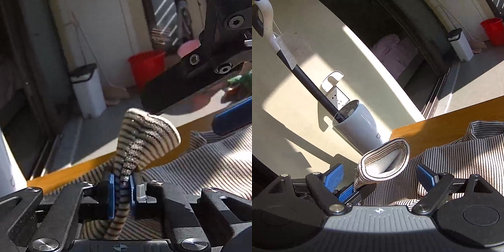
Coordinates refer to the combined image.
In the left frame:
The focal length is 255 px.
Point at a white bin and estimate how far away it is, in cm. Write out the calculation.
Position in the image: (87, 90)
Edge pixels: (82, 65), (93, 117)
Span in the image = √((93 − 82)² + (117 − 65)²) = 53 px
Actual span ≈ 43.8 cm
Distance from the camera = focal length × actual span / span in the image = 255 × 43.8 / 53 = 210.7 cm
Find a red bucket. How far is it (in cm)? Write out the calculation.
Position in the image: (147, 66)
Edge pixels: (132, 75), (165, 61)
Span in the image = √((165 − 132)² + (75 − 61)²) = 36 px
Actual span ≈ 32.8 cm
Distance from the camera = focal length × actual span / span in the image = 255 × 32.8 / 36 = 232.3 cm
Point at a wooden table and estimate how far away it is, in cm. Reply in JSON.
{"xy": [65, 174], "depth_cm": 41.5}
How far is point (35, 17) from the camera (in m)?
2.170
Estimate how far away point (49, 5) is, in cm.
225.2
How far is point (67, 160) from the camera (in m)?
1.507
